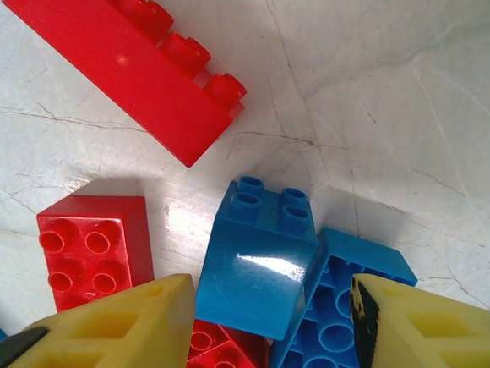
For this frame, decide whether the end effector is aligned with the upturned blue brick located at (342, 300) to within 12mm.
no
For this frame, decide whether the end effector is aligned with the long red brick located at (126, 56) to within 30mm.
no
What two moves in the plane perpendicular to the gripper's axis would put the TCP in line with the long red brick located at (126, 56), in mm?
Move the gripper 38mm left and 60mm up.
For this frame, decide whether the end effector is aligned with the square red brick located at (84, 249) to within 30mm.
no
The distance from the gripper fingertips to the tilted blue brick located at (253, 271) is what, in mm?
Estimated at 9mm.
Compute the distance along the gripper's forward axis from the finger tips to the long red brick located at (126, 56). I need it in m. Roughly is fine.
0.02m or so.
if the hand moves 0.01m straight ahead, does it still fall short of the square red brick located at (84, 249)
yes
